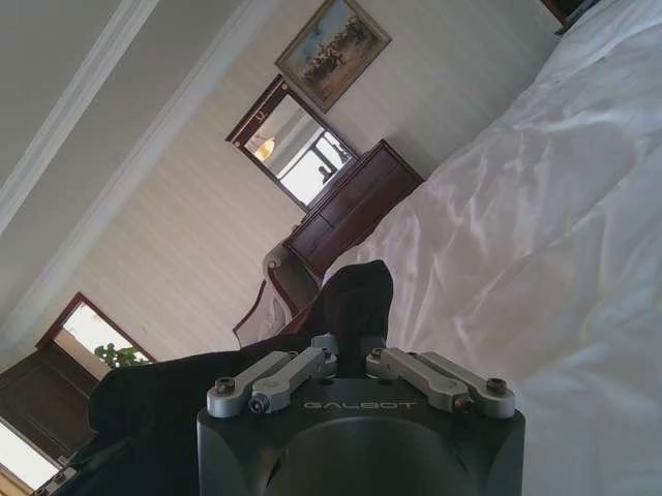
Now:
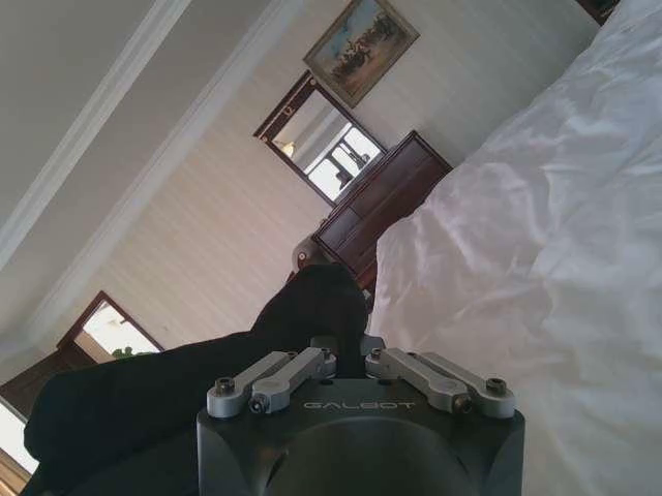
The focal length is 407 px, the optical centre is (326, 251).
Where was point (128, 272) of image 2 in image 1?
[105, 273]
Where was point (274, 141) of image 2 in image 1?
[247, 145]
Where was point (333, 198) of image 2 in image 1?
[306, 204]
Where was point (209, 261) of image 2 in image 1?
[185, 264]
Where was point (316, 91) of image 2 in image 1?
[287, 96]
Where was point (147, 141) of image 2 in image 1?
[118, 145]
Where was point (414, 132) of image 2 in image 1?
[383, 141]
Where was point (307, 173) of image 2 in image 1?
[280, 177]
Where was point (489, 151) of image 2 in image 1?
[425, 196]
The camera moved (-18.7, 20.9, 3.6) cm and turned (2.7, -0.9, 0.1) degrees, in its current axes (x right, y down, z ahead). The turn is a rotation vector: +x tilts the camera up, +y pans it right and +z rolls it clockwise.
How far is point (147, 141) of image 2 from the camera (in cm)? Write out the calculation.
Same point in image 1: (118, 145)
Lens distortion: small
With the camera's turn undone = (118, 145) rotated by (-2.7, 0.9, -0.1) degrees = (128, 166)
Shift in y = 166 - 141 = 25 px
Pixels from centre = 166 - 251 = -85 px
Depth = (focal length * move down - pixels from centre * move ahead) / shift = (407 * 20.9 - (-85) * 3.6) / 25 = (8506.3 - (-306)) / 25 = 8812.3 / 25 = 352.5 cm
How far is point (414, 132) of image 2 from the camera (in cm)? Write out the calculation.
Same point in image 1: (383, 141)
Lens distortion: small
With the camera's turn undone = (383, 141) rotated by (-2.7, 0.9, -0.1) degrees = (389, 161)
Shift in y = 161 - 132 = 29 px
Pixels from centre = 161 - 251 = -90 px
Depth = (focal length * move down - pixels from centre * move ahead) / shift = (407 * 20.9 - (-90) * 3.6) / 29 = (8506.3 - (-324)) / 29 = 8830.3 / 29 = 304.5 cm
